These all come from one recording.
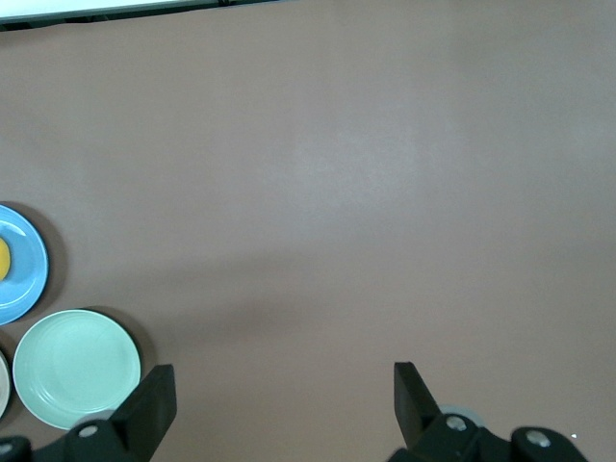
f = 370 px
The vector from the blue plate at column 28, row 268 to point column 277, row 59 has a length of 52.0 centimetres.
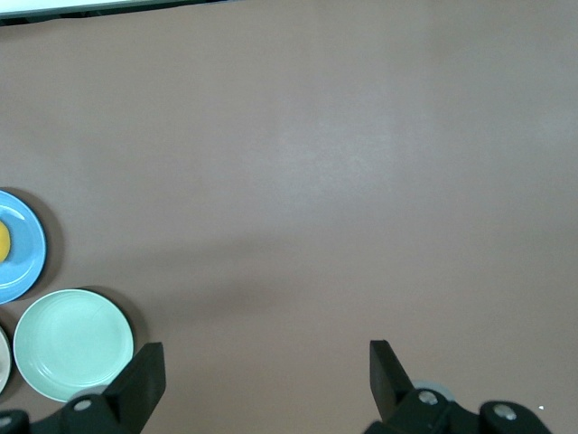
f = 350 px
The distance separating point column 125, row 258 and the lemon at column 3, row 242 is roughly 19.5 centimetres.
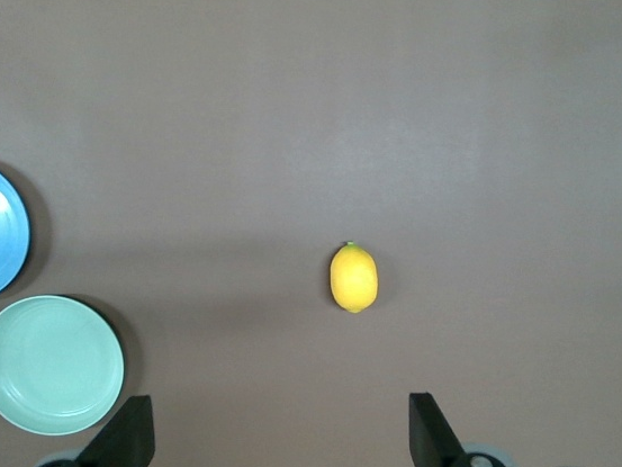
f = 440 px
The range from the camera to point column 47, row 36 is 57.3 centimetres.
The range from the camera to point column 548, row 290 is 60.5 centimetres.
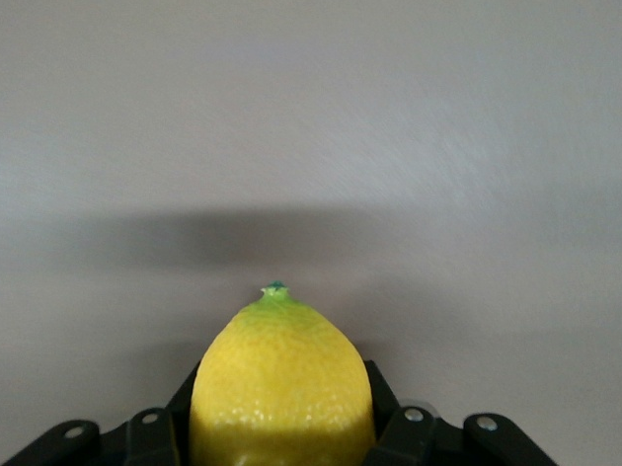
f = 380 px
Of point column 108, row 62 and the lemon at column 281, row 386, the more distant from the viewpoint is point column 108, row 62.
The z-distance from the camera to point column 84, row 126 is 18.2 centimetres.
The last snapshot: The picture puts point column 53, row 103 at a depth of 18.1 centimetres.
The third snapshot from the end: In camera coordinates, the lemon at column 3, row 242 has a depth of 57.7 centimetres.
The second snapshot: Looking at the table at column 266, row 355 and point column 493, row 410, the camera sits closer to point column 493, row 410.
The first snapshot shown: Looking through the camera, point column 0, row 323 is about 58.7 centimetres away.
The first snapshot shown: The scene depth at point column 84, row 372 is 60.6 centimetres.
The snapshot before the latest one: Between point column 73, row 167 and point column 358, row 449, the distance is 56.4 centimetres.
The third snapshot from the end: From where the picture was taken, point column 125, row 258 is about 60.7 centimetres away.
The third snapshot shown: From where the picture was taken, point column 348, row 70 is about 57.8 centimetres away.
